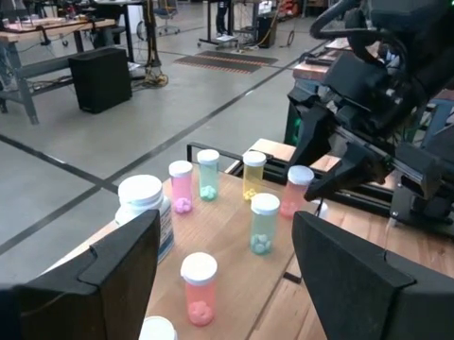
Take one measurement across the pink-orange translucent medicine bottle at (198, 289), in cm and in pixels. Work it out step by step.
Physical size ~ 2.2 cm
Edge pixels: (185, 289), (215, 289)
Size in pixels = 215 - 185 = 30 px
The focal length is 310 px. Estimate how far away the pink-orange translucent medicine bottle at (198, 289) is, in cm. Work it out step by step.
Distance = focal length * physical size / size in pixels = 310 * 2.2 / 30 = 22.7 cm
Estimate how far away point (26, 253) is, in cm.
160.3
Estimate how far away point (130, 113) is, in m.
3.205
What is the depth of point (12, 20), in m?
2.968
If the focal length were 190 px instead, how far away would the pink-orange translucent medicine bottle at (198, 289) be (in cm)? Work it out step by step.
Distance = focal length * physical size / size in pixels = 190 * 2.2 / 30 = 13.9 cm
